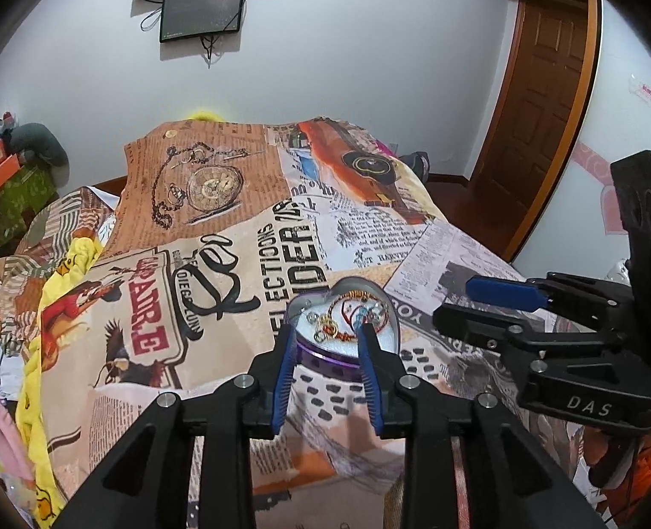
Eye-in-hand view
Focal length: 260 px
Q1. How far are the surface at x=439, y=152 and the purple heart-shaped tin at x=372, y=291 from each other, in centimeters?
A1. Estimated: 203.8 centimeters.

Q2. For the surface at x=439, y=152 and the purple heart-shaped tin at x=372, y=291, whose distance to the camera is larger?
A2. The surface at x=439, y=152 is farther.

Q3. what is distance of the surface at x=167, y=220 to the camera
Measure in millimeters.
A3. The surface at x=167, y=220 sits about 457 millimeters away.

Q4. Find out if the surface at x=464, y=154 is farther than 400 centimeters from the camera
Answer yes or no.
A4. No

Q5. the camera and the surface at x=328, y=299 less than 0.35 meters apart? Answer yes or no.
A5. Yes

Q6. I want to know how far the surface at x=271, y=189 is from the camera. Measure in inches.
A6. 20.1 inches, roughly.

